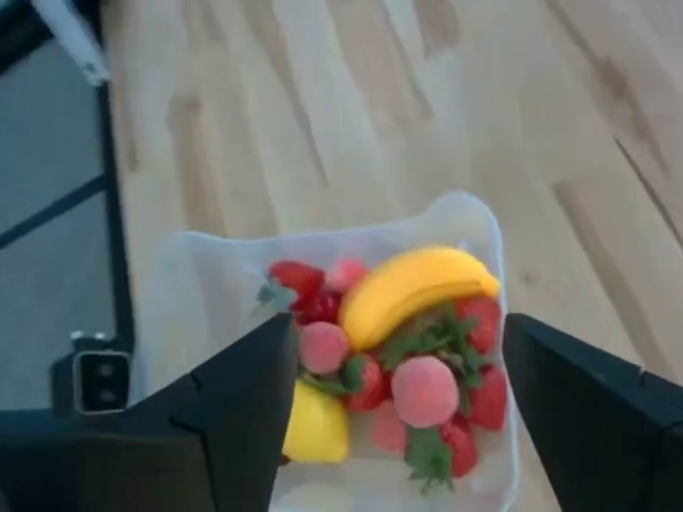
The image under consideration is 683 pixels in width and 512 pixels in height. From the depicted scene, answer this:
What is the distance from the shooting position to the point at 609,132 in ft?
0.862

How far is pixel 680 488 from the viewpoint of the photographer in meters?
0.055

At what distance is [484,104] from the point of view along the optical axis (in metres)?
0.302

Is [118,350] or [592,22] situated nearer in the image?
[592,22]

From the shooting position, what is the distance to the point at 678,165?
0.243 metres

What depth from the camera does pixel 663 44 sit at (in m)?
0.262

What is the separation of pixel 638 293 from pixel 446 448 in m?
0.130

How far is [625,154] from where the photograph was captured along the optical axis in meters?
0.256

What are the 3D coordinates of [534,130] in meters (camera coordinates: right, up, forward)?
(0.121, 0.079, 0.282)

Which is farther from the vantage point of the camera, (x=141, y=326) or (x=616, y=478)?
(x=141, y=326)

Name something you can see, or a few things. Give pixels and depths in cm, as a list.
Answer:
- banana [413, 285]: 25.2 cm

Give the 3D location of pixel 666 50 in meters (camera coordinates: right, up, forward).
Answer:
(0.194, 0.122, 0.261)

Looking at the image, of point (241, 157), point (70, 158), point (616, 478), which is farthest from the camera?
point (70, 158)

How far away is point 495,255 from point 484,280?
0.097ft

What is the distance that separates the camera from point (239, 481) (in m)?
0.069

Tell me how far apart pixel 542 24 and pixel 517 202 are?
127 mm

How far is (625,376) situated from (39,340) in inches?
75.12

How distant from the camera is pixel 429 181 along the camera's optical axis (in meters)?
0.303
